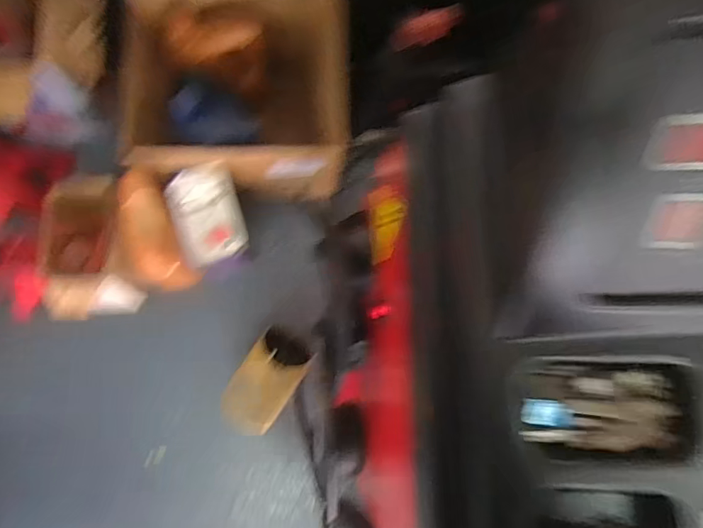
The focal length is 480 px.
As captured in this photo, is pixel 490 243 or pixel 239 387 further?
pixel 239 387

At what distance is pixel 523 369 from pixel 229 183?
688mm

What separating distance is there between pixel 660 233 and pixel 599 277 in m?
0.048

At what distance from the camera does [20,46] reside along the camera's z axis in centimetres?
80.2

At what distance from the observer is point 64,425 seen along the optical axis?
1057 millimetres

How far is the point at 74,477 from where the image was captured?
107.2 centimetres

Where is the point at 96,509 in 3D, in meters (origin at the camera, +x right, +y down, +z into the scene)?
(-0.617, 0.592, 1.106)

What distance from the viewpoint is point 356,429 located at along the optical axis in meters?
0.816

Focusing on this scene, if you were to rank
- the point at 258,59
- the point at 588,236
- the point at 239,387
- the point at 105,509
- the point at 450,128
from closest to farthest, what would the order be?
the point at 588,236 → the point at 450,128 → the point at 239,387 → the point at 258,59 → the point at 105,509

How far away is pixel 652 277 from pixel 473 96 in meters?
0.191

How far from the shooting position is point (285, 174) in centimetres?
101.4

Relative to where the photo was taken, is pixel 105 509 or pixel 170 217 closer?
pixel 170 217

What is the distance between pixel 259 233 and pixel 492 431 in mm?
811

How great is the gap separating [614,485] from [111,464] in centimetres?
112.2

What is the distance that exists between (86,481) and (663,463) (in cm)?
118.1

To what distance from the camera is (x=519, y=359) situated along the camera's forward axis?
1.246ft

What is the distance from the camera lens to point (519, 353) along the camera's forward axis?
37.9cm

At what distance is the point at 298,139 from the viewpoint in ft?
3.796

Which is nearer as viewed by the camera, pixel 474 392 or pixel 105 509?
pixel 474 392

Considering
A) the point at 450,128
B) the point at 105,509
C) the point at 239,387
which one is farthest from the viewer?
the point at 105,509

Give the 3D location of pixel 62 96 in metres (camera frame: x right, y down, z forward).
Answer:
(-0.572, -0.332, 0.903)

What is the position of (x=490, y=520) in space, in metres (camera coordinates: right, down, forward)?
(0.105, 0.195, 0.371)

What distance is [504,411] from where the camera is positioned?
1.236 ft
